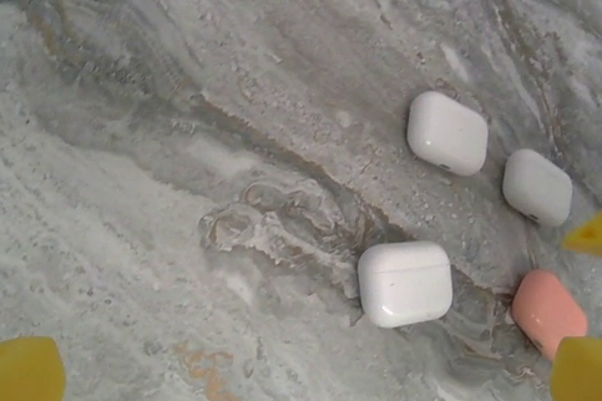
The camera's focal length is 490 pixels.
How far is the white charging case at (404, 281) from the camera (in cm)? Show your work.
True size: about 4.2 cm
Opposite edges: (401, 243), (409, 323)
Size in pixels = sqrt((409 - 401)^2 + (323 - 243)^2) = 80 px
Depth = focal length * true size / size in pixels = 490 * 4.2 / 80 = 25.7 cm
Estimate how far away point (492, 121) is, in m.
0.356
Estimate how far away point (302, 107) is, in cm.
27.6
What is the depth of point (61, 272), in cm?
20.1
